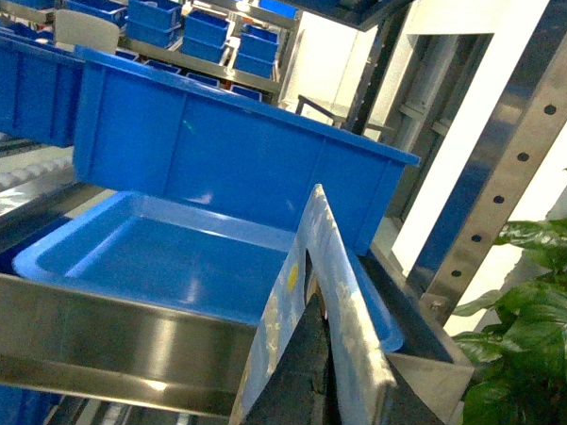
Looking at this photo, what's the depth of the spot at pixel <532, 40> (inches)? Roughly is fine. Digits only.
14
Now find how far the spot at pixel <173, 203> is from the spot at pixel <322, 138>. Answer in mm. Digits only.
204
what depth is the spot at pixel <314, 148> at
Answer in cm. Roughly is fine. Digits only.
47
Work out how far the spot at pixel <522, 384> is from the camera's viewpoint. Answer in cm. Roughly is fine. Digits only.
87
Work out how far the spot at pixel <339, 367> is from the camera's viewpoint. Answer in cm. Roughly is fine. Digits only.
8
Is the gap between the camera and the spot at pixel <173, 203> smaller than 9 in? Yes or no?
No
